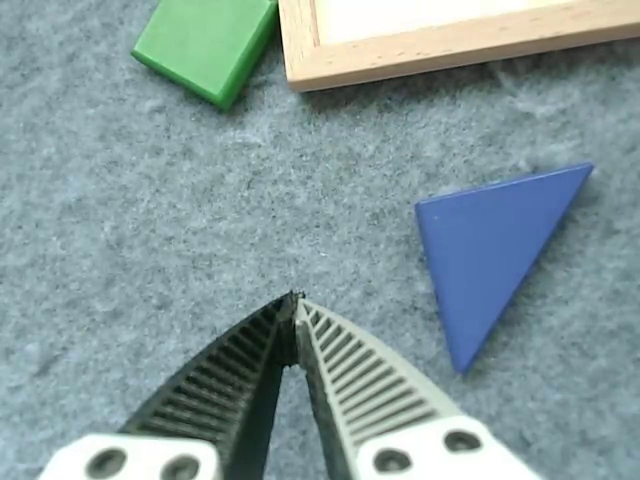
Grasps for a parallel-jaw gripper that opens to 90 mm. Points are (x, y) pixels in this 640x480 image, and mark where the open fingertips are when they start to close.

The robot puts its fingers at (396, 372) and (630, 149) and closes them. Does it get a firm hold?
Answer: Yes

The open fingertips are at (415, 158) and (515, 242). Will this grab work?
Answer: No

